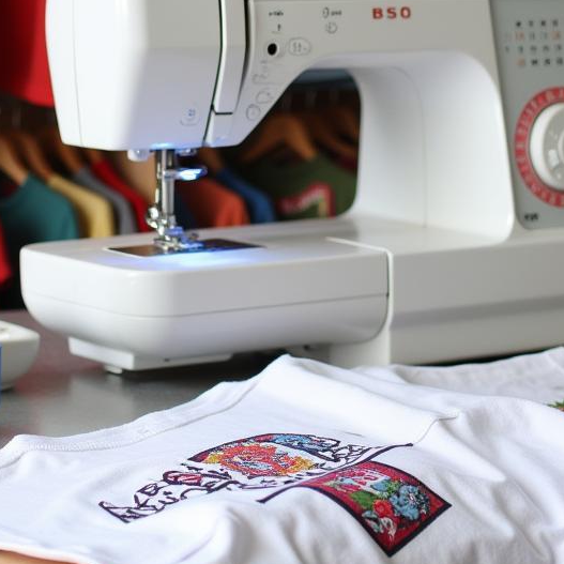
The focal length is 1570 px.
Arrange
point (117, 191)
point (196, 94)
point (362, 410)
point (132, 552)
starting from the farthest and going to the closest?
point (117, 191)
point (196, 94)
point (362, 410)
point (132, 552)

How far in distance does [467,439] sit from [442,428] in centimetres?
2

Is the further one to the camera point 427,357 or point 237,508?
point 427,357

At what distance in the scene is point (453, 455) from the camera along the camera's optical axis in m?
1.15

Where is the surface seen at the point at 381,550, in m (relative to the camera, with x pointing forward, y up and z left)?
(1.00, -0.17, -0.06)

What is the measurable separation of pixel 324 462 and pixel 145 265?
1.24 ft

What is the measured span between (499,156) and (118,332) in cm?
47

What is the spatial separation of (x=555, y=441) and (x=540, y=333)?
54cm

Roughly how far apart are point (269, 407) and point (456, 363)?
43 centimetres

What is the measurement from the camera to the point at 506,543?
1051 mm

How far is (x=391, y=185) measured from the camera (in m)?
1.80

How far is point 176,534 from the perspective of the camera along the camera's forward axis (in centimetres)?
100

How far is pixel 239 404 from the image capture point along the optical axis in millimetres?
1324

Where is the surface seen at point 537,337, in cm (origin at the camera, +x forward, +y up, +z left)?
(170, -6, -28)

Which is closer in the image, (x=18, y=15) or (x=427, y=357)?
(x=427, y=357)

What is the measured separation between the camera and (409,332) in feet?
5.26

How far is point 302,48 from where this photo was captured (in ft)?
5.02

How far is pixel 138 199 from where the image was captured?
261cm

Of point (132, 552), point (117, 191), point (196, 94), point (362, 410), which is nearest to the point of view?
point (132, 552)

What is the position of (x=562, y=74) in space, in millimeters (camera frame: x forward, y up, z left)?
(1701, 225, -304)

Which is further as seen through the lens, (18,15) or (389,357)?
(18,15)

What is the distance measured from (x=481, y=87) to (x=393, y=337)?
0.29 metres

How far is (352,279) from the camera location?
155 cm
